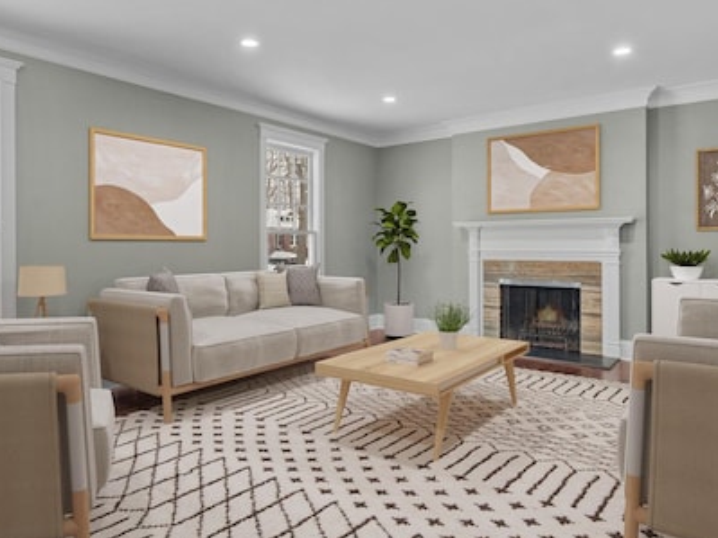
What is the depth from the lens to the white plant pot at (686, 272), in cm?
462.9
